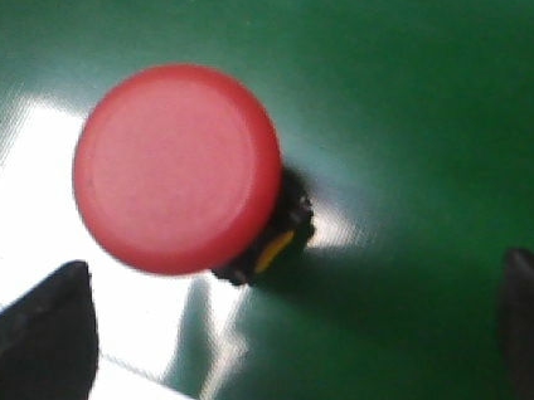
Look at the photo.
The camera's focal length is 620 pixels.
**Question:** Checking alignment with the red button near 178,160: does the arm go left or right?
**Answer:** left

